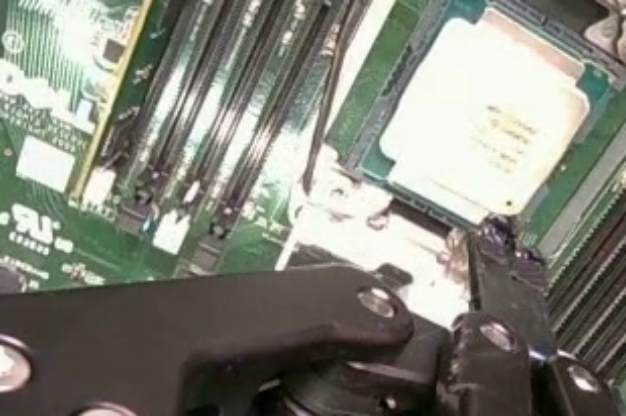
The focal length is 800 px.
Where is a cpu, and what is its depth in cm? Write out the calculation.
Pixel: (487, 118)
Endpoints: (435, 200), (536, 39)
Span in the image = sqrt((536 - 435)**2 + (200 - 39)**2) = 190 px
Actual span ~ 4.7 cm
Distance from the camera = focal length * actual span / span in the image = 800 * 4.7 / 190 = 19.8 cm
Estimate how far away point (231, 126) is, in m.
0.204
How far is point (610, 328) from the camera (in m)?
0.238
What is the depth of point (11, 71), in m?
0.198
